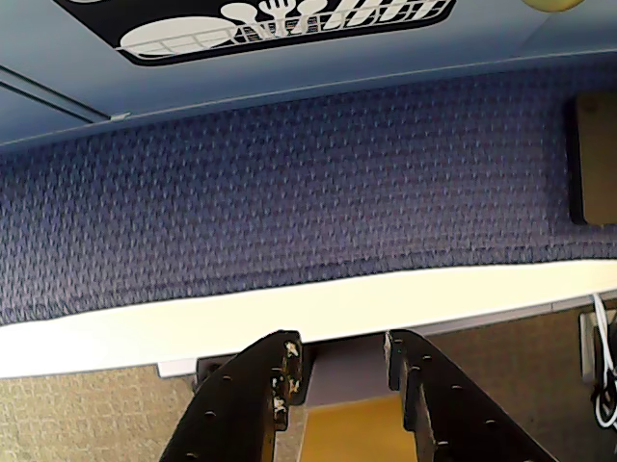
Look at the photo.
> pixel (x=143, y=440) further from lens than pixel (x=271, y=180)
yes
> How far does the camera sit from pixel (x=76, y=175)? Use cm.
27
> distance from camera to pixel (x=516, y=183)? Use cm.
27
> How long would a straight line from pixel (x=334, y=210) to pixel (x=271, y=180) be? Use cm.
3
> Report the depth value at pixel (x=424, y=122). Use cm.
26
> Let me check the distance from pixel (x=424, y=122) to pixel (x=143, y=440). Use cm.
85
> For this image, determine the depth of pixel (x=334, y=210). Use cm.
27
